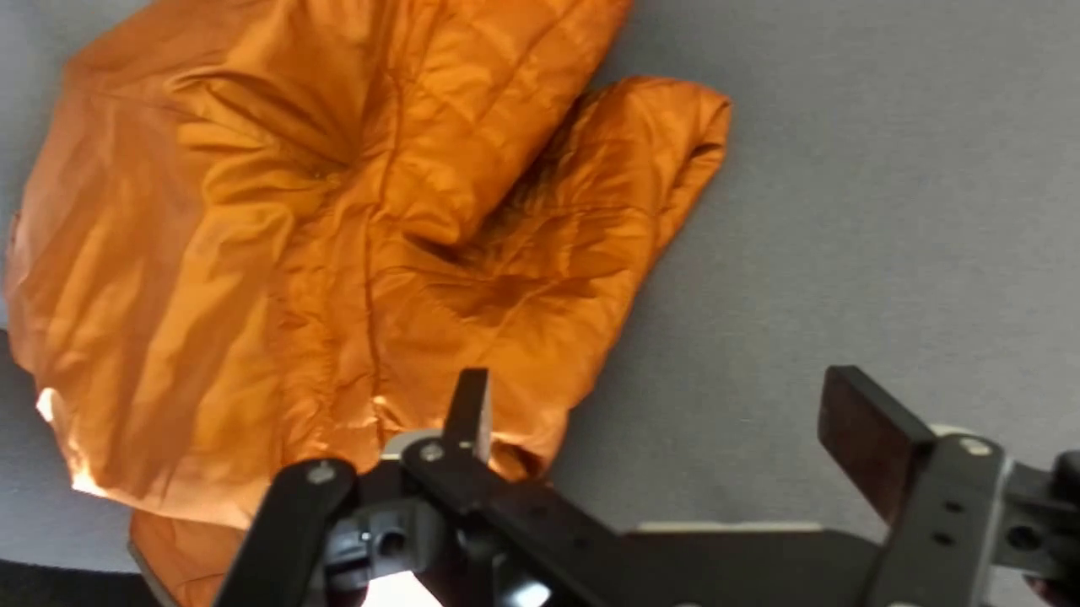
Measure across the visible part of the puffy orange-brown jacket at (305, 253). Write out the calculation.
Physical size ≈ 41.9 cm
Opposite edges: (24, 365), (713, 92)
Apparent size = √((713 − 24)² + (365 − 92)²) = 741 px
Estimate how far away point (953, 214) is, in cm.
33.0
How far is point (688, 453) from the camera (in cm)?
34.1
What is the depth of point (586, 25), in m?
0.362
